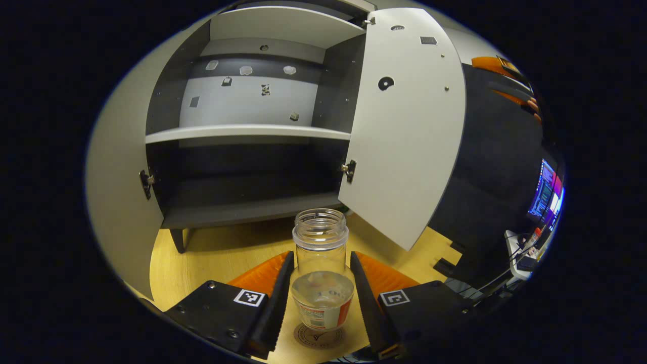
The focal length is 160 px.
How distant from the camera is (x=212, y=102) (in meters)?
0.371

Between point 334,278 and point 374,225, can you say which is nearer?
point 334,278

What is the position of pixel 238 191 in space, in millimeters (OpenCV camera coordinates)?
(-220, 23, 381)

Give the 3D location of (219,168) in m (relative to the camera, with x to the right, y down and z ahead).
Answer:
(-0.335, -0.057, 0.444)

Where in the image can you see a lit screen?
(546, 192)

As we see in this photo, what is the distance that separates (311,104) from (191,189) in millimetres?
518

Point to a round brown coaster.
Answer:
[319, 335]

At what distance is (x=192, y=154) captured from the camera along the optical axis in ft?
1.244

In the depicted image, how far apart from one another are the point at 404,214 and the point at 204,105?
646mm

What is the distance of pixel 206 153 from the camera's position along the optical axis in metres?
0.403

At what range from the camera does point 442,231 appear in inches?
31.34

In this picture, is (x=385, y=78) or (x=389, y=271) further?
(x=385, y=78)

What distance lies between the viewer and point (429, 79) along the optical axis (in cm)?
17.7

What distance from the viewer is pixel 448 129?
0.181 m

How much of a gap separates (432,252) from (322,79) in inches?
30.70

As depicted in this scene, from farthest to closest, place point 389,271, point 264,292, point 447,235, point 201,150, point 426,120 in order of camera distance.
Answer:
point 447,235, point 201,150, point 426,120, point 389,271, point 264,292

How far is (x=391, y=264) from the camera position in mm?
357

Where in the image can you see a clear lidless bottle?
(322, 273)

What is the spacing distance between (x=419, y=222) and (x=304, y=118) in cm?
53.4

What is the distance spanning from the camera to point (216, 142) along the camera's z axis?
404mm

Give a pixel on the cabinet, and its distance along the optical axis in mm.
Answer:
(243, 132), 246 mm
